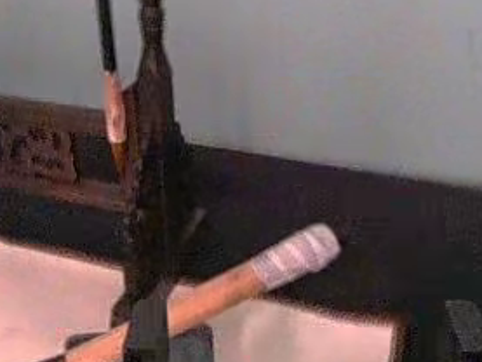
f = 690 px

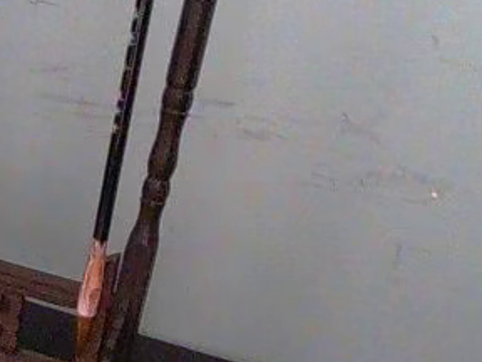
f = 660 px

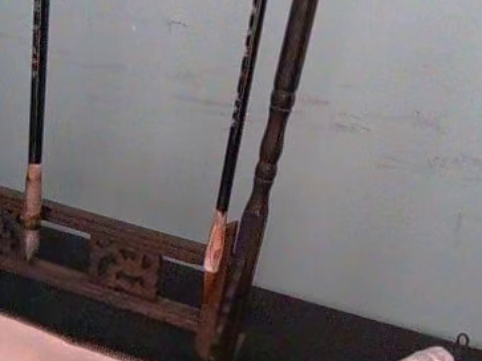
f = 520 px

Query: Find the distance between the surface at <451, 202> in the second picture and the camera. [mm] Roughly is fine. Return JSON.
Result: {"estimate_mm": 446}
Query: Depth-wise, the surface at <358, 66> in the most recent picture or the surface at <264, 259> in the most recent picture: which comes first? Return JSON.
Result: {"estimate": "surface at <358, 66> in the most recent picture"}
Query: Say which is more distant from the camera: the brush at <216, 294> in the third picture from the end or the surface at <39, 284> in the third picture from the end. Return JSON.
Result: {"estimate": "surface at <39, 284> in the third picture from the end"}
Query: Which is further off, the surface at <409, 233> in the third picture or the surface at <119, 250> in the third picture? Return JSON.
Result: {"estimate": "surface at <409, 233> in the third picture"}
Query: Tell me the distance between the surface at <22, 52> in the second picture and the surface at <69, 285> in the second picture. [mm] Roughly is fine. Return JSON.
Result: {"estimate_mm": 210}
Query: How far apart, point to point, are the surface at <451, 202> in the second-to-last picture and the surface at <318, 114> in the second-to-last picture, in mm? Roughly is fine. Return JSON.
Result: {"estimate_mm": 101}
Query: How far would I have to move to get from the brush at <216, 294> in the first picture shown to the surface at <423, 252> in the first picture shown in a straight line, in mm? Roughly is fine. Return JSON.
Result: {"estimate_mm": 190}
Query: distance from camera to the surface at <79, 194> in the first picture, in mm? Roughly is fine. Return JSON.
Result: {"estimate_mm": 388}
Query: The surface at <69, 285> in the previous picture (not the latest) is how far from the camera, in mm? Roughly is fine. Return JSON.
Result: {"estimate_mm": 302}
